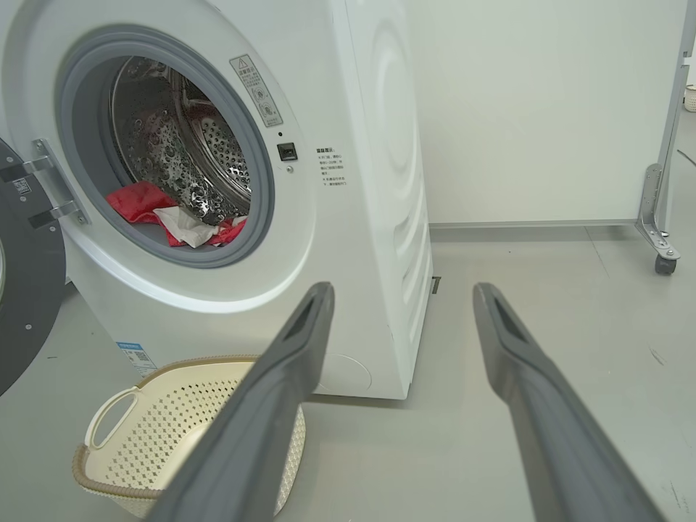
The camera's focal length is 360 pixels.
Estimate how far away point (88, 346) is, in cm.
102.8
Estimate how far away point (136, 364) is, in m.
0.784
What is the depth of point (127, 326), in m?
0.714
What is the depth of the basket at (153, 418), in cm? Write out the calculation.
Real size: about 24.8 cm
Edge pixels: (100, 494), (195, 359)
Size in the image = sqrt((195 - 100)^2 + (494 - 359)^2) = 165 px
Depth = focal length * real size / size in the image = 360 * 24.8 / 165 = 54.1 cm
